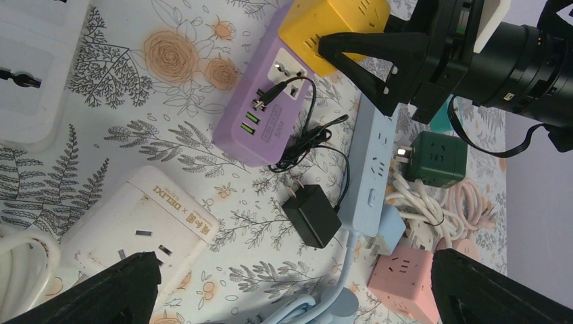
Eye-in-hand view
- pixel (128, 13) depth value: 20.2 cm
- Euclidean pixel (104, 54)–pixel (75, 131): 5.5 cm
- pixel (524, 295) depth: 6.1 cm
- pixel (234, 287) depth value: 23.5 cm
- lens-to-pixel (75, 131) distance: 17.8 cm
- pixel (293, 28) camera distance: 22.9 cm
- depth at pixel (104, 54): 19.1 cm
